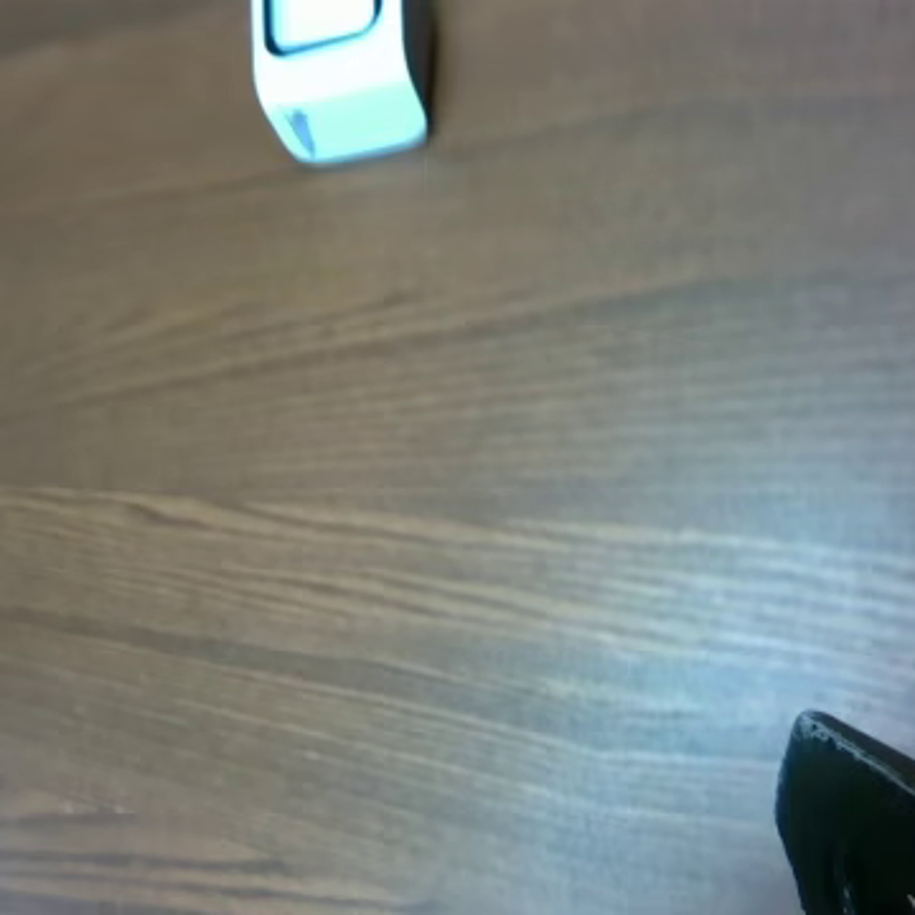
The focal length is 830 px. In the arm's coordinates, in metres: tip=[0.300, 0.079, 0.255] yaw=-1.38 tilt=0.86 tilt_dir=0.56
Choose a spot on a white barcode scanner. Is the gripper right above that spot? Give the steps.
White barcode scanner: pixel (341, 49)
Going straight down, the gripper lands at: (635, 761)
Offset right in the image: about -0.107 m
Offset up in the image: about 0.350 m
Image right, in the arm's axes = (cos(yaw), sin(yaw)) = (cos(-1.38), sin(-1.38)) = (0.190, -0.982)
Image up, in the arm's axes = (-sin(yaw), cos(yaw)) = (0.982, 0.190)
Move = offset right * image right + offset up * image up = -0.107 * (0.190, -0.982) + 0.350 * (0.982, 0.190) = (0.323, 0.172) m
Goal = tip + move = (0.300, 0.079) + (0.323, 0.172) = (0.623, 0.251) m
Length of the move = sqrt(0.323^2 + 0.172^2) = 0.366 m
Lined up (within 0.02 m)? 0.366 >= 0.02, so no
